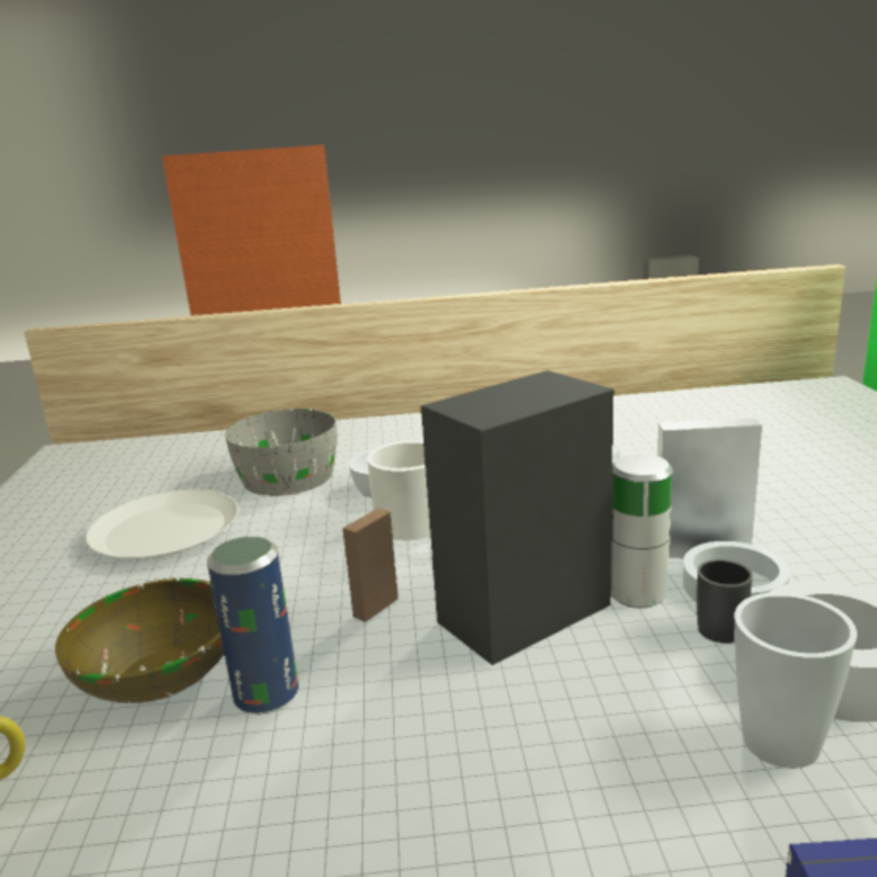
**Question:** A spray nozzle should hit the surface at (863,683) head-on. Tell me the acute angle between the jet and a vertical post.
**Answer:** 90 deg

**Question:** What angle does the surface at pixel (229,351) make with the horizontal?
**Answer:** 90 deg

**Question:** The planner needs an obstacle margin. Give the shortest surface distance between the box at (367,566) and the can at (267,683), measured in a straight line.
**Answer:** 9.3 cm

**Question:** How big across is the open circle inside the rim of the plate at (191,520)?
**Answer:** 16.7 cm

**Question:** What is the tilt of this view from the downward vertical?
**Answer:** 69 deg

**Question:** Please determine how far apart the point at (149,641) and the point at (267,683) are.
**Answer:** 16.1 cm

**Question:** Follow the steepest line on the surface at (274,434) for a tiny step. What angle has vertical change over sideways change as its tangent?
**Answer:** 80 deg

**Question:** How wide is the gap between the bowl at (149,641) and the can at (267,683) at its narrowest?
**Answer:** 0.6 cm

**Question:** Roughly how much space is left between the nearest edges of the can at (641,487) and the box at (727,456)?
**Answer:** 4.5 cm

